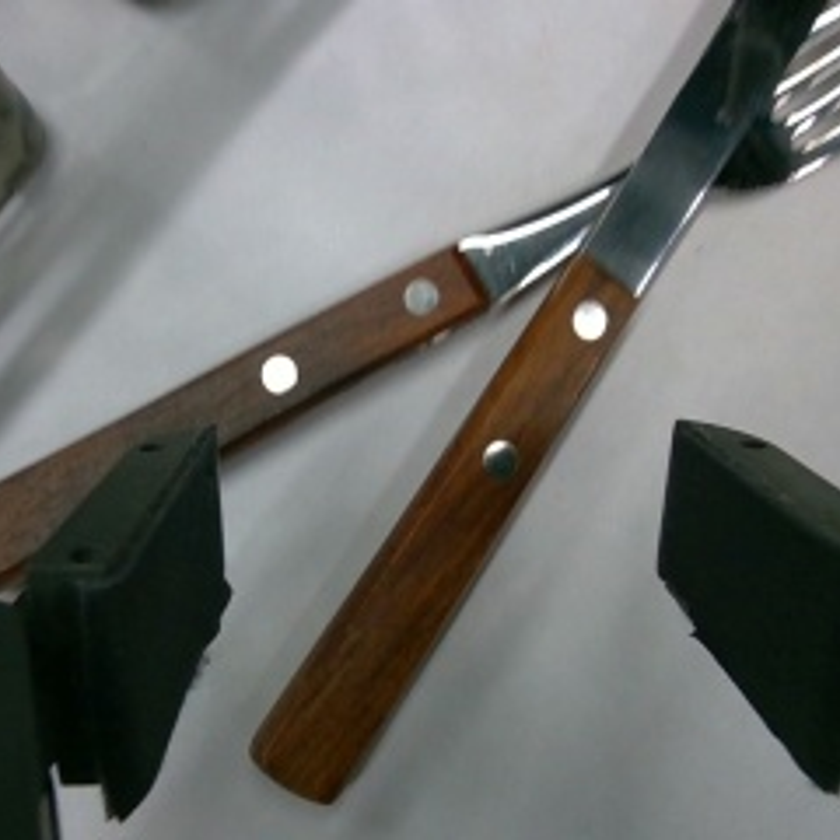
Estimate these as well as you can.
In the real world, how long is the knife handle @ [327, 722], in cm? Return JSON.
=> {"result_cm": 9.6}
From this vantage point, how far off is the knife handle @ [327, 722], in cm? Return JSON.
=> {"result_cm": 11.7}
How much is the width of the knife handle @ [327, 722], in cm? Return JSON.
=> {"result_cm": 1.4}
